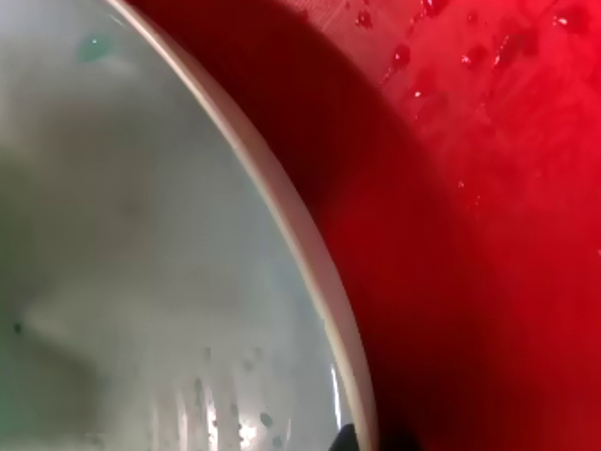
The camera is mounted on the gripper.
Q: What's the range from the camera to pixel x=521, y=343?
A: 82mm or so.
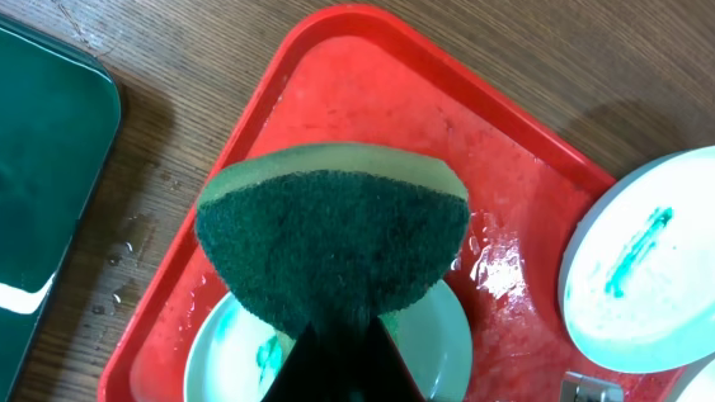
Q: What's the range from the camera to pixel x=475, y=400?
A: 324mm or so.
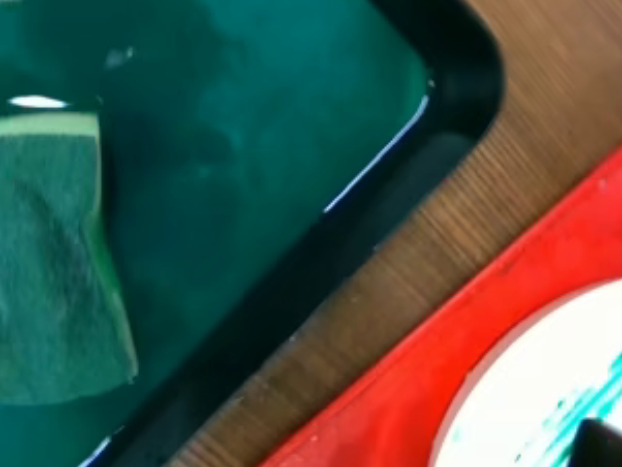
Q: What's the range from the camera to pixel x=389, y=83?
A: 246mm or so.
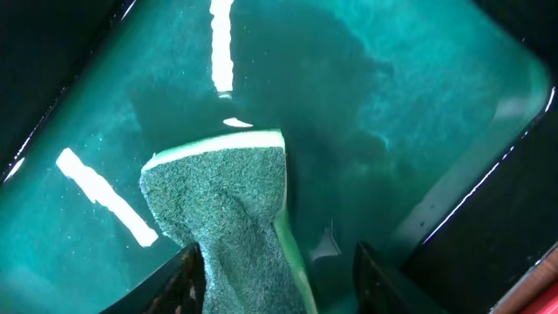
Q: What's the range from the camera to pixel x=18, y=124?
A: 122mm or so.
